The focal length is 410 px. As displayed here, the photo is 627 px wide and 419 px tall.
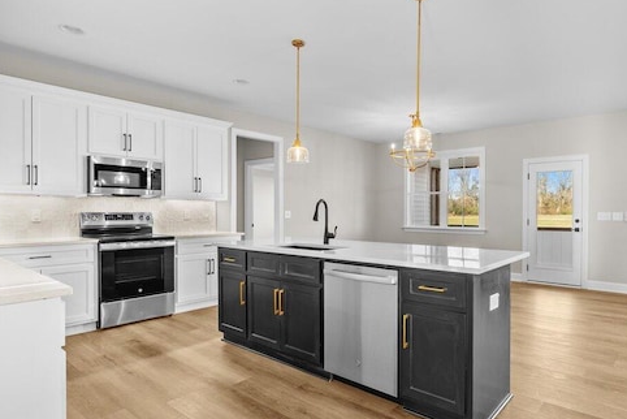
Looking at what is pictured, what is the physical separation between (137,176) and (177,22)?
6.16ft

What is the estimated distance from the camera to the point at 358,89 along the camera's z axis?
484 centimetres

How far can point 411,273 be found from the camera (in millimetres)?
2299

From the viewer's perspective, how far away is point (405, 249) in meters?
2.95

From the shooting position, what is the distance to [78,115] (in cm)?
428

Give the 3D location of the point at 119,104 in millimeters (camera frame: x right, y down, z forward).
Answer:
(-2014, -1093, 4515)

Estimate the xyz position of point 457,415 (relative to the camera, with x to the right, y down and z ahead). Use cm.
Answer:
(78, 112, 211)

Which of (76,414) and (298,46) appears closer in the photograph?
(76,414)

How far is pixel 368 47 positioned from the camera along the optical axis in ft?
12.0

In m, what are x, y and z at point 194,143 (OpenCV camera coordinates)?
(-1.42, -0.79, 5.11)

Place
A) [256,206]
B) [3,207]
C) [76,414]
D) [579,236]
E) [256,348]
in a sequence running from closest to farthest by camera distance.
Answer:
[76,414], [256,348], [3,207], [579,236], [256,206]

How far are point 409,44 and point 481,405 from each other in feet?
9.54

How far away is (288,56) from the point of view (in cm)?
396

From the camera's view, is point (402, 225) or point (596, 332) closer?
point (596, 332)

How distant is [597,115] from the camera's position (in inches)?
222

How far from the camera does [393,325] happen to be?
7.84 ft

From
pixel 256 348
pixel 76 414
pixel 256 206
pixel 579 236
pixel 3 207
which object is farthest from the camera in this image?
pixel 256 206

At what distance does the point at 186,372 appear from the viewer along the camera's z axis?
3050mm

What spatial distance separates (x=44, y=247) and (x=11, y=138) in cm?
102

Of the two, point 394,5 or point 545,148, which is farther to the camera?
point 545,148

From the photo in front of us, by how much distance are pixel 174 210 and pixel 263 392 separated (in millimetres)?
3156

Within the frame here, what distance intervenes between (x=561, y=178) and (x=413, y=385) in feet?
17.0

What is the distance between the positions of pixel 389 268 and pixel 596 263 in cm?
492
